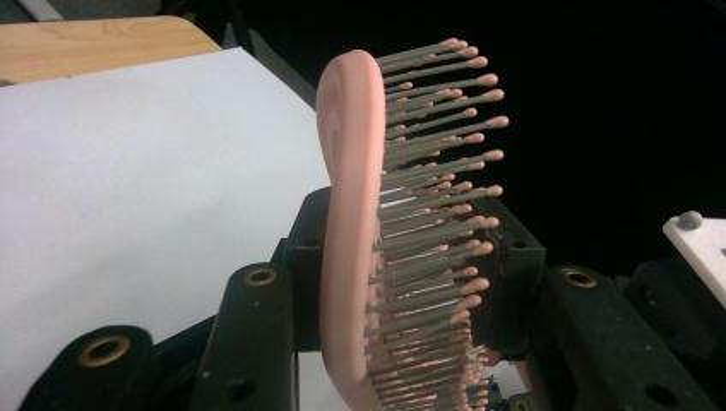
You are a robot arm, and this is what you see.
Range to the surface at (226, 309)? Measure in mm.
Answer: 63
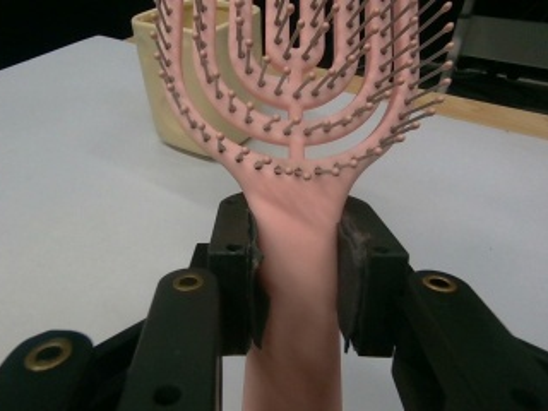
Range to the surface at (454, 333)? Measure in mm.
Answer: 58
